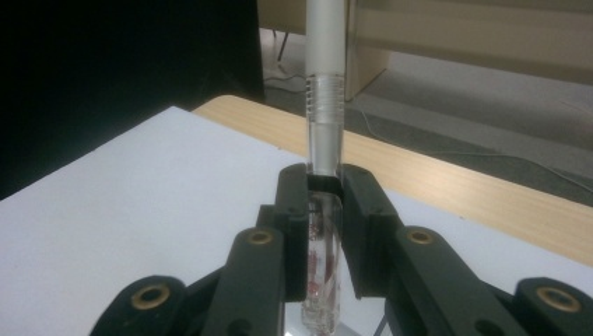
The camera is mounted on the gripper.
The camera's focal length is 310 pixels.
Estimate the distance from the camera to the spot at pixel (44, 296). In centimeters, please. The distance between the lens and the spot at pixel (44, 296) is 22.9 centimeters.
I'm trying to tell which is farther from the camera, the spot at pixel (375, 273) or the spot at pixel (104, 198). Comparing the spot at pixel (375, 273) with the spot at pixel (104, 198), the object at greater depth is the spot at pixel (104, 198).
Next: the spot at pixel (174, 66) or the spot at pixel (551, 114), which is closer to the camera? Looking at the spot at pixel (174, 66) and the spot at pixel (551, 114), what sits nearer the lens is the spot at pixel (174, 66).
